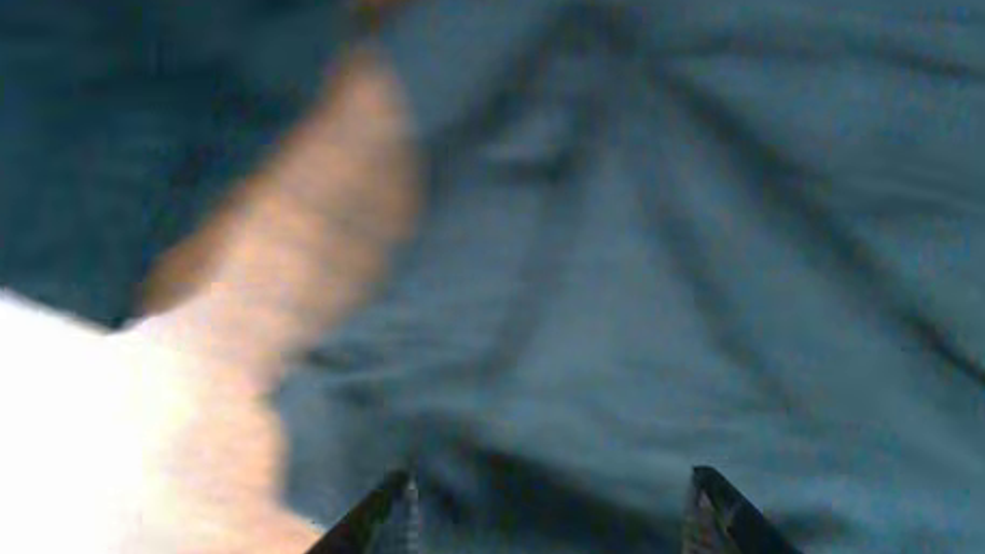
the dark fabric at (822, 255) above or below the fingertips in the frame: Above
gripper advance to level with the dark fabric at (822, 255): 13 cm
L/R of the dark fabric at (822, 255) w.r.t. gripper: Right
